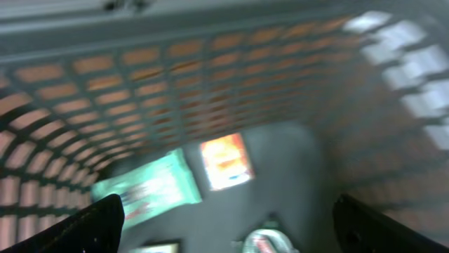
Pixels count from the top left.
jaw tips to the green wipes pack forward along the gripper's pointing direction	173 millimeters.
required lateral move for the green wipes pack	Left.
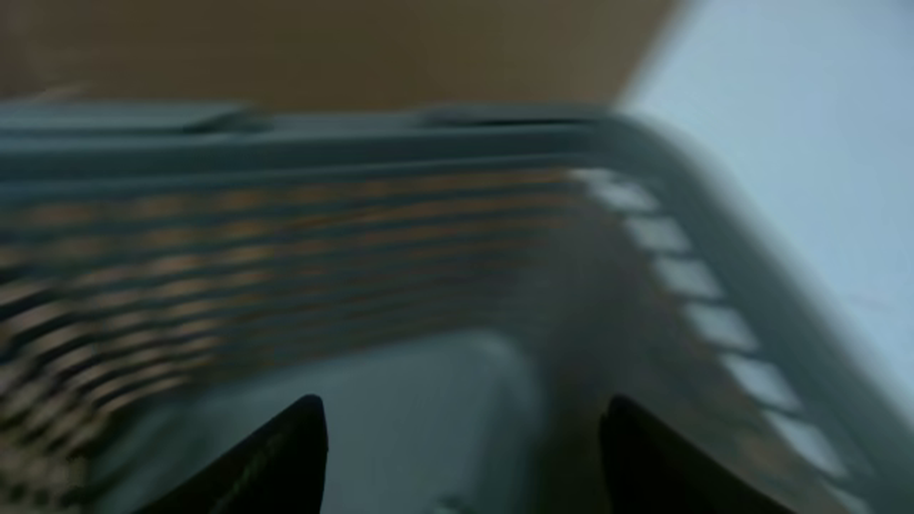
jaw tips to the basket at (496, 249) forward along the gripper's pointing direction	266 millimeters.
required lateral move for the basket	Right.
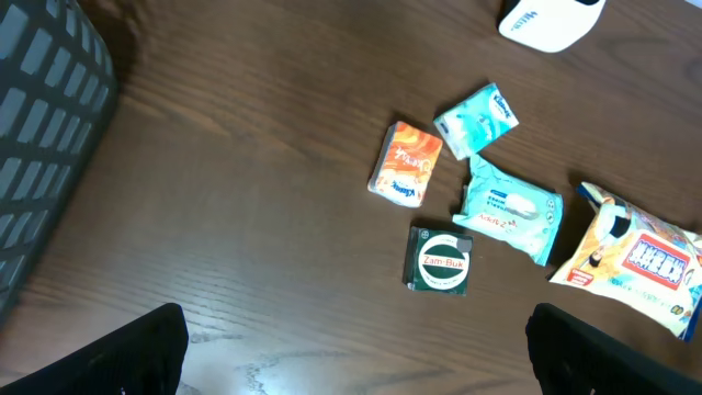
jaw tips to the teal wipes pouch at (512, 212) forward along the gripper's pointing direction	256 millimeters.
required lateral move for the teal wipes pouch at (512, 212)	Right.
